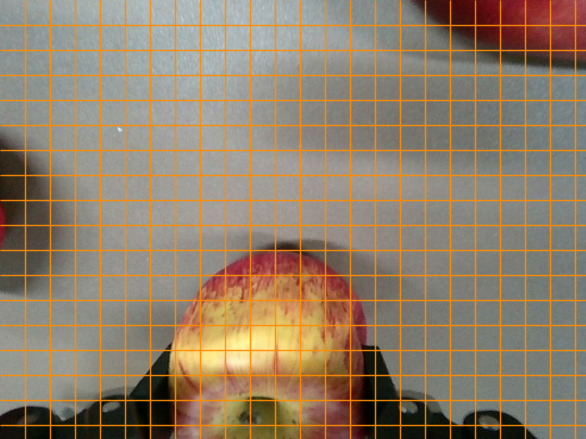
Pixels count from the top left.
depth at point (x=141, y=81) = 15.6 centimeters
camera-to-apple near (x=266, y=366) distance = 11.3 centimeters
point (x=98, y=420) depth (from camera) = 10.8 centimeters
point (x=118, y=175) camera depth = 16.9 centimeters
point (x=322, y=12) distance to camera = 14.0 centimeters
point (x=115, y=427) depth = 10.2 centimeters
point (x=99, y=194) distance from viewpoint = 17.4 centimeters
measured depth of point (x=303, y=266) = 14.5 centimeters
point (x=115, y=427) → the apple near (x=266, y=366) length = 3.9 centimeters
